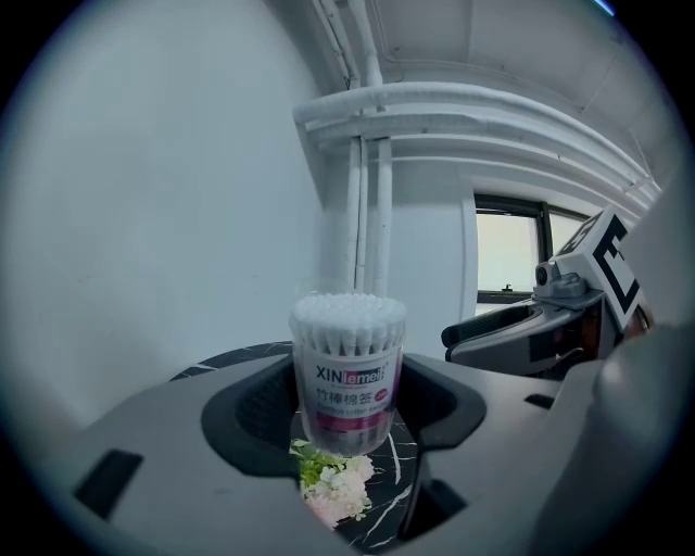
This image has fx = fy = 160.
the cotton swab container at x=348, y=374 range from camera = 5.3 cm.
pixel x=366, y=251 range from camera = 102.4 cm.
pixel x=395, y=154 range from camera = 109.9 cm.
